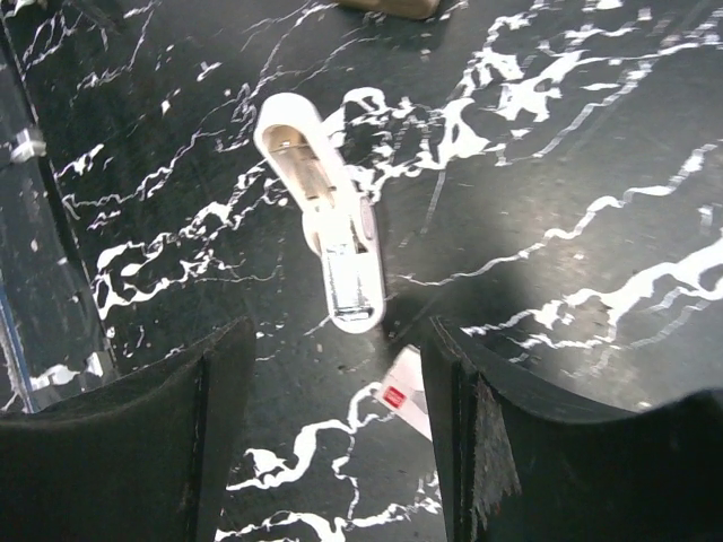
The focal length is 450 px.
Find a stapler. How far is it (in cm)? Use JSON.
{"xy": [289, 136], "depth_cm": 16.4}
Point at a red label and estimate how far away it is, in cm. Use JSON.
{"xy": [395, 398], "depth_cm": 19.9}
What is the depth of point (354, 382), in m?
0.23
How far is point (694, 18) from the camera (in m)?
0.18
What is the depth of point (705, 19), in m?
0.18
